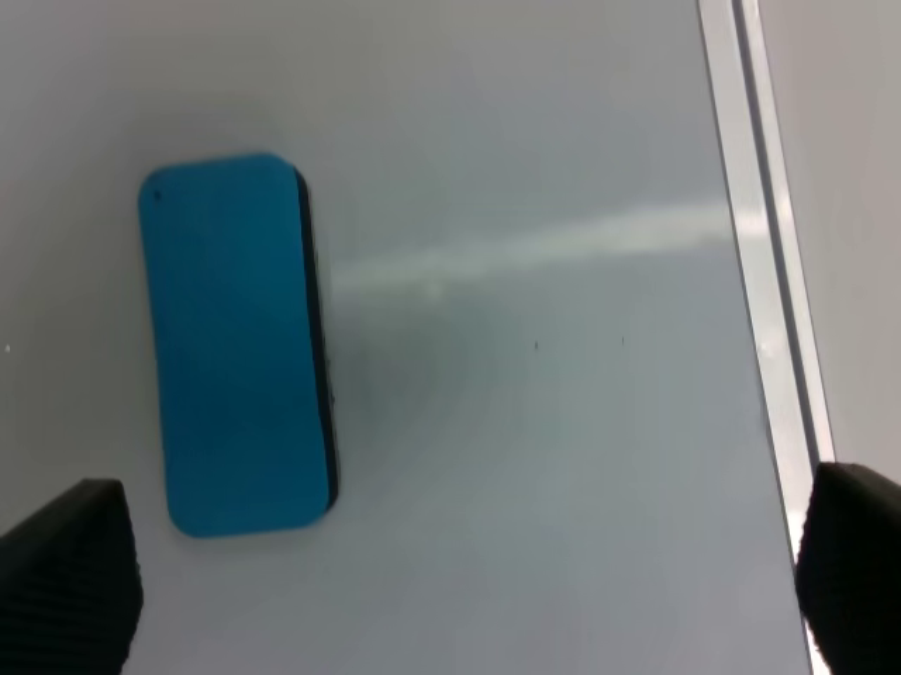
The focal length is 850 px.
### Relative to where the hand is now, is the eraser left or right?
left

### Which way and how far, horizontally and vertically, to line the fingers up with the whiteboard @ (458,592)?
left: 1 millimetre and down: 90 millimetres

